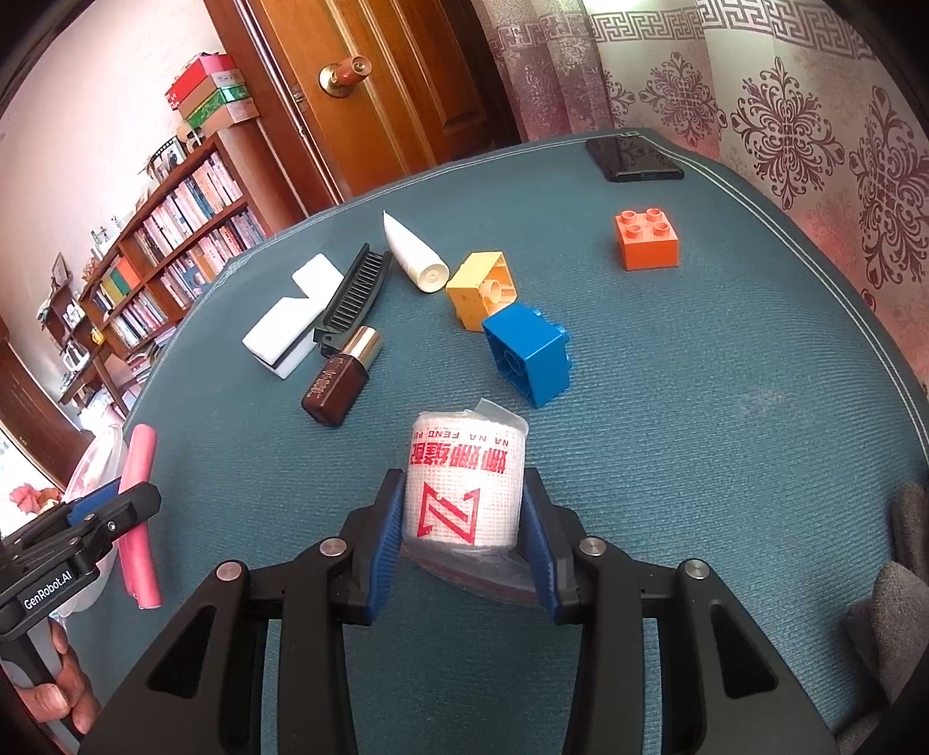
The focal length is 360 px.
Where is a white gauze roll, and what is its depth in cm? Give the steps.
Location: (465, 460)
Edge pixels: (407, 469), (522, 479)
Span in pixels = sqrt((522 - 407)**2 + (479 - 469)**2) = 115 px
Real span ~ 3.2 cm
Distance = focal length * real span / span in pixels = 360 * 3.2 / 115 = 10.0 cm
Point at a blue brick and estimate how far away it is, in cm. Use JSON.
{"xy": [527, 347], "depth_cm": 12.4}
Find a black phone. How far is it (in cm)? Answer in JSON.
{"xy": [624, 158], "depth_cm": 27.2}
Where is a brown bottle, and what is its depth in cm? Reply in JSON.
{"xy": [340, 381], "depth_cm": 17.2}
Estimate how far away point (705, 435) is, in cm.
10.7
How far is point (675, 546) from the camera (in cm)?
8.9
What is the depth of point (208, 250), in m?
1.04
